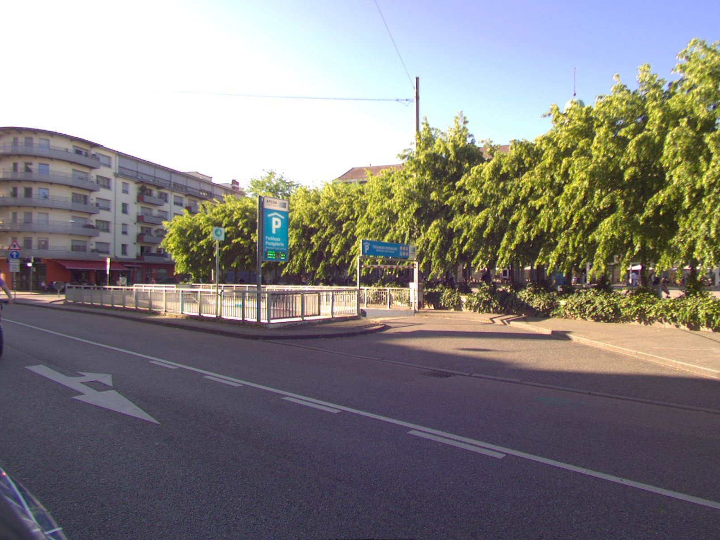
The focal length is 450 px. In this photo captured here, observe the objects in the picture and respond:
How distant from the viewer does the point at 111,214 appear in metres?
61.0

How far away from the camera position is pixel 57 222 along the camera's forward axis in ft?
177

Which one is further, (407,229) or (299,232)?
(299,232)

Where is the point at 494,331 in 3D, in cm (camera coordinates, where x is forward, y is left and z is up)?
(1311, -399, -176)

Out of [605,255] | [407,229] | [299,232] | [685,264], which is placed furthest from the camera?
[299,232]

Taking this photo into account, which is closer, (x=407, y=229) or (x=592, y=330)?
(x=592, y=330)

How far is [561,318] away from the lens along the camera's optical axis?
1543 cm

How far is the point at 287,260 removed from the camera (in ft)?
49.0

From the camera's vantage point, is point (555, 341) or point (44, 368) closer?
point (44, 368)

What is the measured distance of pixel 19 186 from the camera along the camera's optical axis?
172 feet

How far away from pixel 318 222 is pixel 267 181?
85.6 feet

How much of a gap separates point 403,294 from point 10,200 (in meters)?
50.7

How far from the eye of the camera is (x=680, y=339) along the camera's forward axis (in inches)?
407

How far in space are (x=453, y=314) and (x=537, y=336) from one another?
6996 mm

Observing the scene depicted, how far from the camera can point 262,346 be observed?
11.0 m

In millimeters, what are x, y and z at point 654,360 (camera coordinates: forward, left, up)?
(8395, -5627, -1677)

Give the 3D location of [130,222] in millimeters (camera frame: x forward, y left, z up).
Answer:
(64255, 32234, 6486)

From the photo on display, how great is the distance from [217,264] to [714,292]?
29.8 meters

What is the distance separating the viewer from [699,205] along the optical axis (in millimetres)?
10919

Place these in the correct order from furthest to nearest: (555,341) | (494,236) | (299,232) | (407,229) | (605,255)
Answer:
(299,232), (407,229), (494,236), (605,255), (555,341)

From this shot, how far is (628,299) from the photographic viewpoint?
44.4 ft

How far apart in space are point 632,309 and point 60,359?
14.5m

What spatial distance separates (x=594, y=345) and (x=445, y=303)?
986cm
